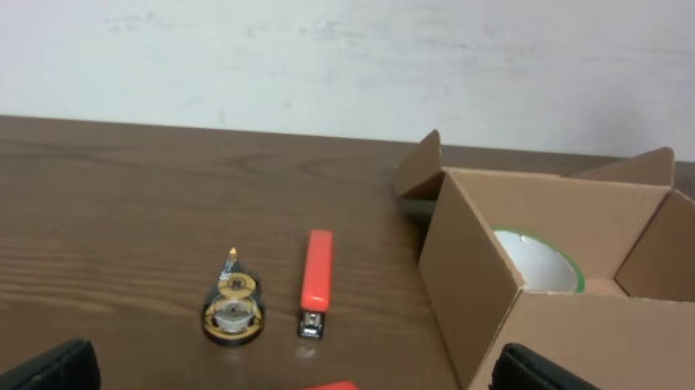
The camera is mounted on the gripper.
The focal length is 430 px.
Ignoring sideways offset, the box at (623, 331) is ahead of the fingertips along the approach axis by 11.5 centimetres.
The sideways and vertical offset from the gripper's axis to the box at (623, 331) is 18.6 centimetres right and 9.2 centimetres down.
